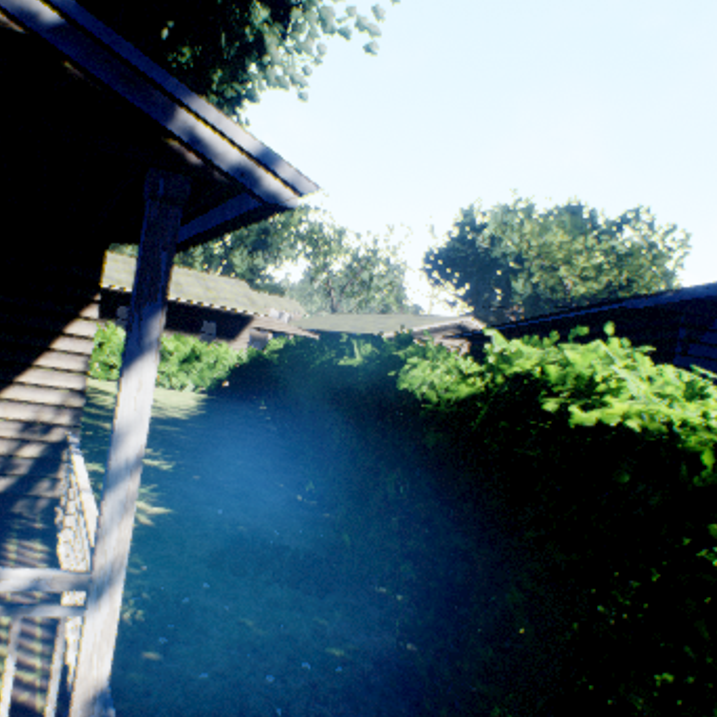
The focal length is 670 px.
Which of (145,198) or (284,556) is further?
(284,556)

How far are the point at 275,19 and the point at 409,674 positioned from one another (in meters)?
22.8

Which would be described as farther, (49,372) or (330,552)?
(330,552)

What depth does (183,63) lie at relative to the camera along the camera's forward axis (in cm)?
1713

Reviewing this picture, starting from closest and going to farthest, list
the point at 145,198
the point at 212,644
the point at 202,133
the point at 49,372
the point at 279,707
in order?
the point at 202,133 → the point at 145,198 → the point at 279,707 → the point at 212,644 → the point at 49,372

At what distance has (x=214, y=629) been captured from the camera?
611 centimetres

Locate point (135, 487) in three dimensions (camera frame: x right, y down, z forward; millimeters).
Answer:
(-1344, 771, 3874)

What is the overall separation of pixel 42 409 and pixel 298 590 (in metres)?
3.90

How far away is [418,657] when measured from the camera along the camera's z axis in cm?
534

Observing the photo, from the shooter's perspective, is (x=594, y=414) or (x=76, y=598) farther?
(x=76, y=598)

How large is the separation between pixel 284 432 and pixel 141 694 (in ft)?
46.2

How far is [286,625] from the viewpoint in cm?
653

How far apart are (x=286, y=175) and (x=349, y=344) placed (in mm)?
7910

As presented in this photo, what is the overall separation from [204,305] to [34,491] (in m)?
31.5

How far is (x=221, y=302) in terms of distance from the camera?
131ft

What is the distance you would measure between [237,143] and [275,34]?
18.8 m

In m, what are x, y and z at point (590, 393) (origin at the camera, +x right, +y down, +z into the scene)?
(1.22, 0.19, 3.68)

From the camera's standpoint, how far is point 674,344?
12.4 metres

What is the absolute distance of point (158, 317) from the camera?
387 cm

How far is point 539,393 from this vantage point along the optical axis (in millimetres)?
4494

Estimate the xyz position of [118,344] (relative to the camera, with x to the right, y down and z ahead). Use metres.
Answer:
(-10.42, -0.57, 28.21)

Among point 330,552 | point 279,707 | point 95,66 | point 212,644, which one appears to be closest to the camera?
point 95,66

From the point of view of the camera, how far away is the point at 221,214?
449 centimetres
